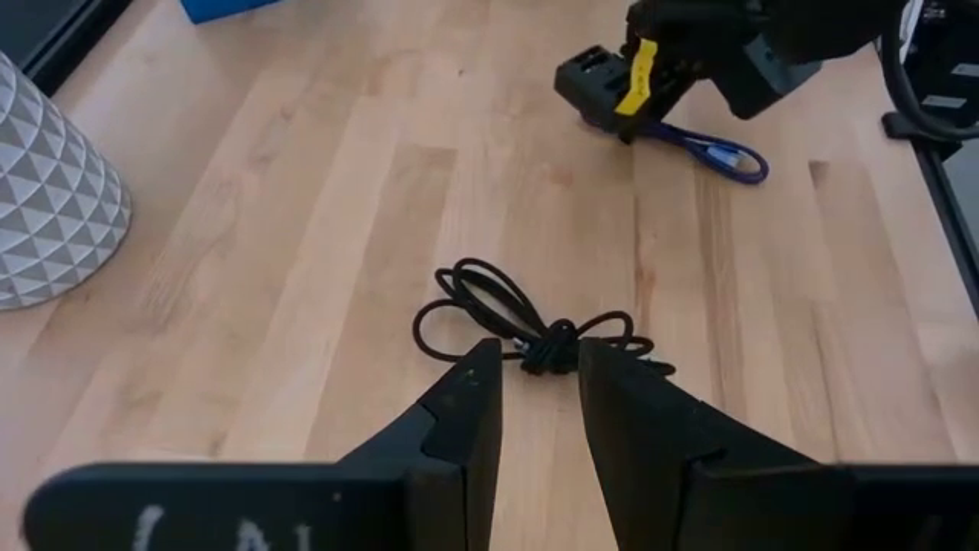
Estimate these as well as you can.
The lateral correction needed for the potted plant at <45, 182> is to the left.
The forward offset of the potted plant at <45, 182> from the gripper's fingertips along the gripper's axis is 18.8 cm.
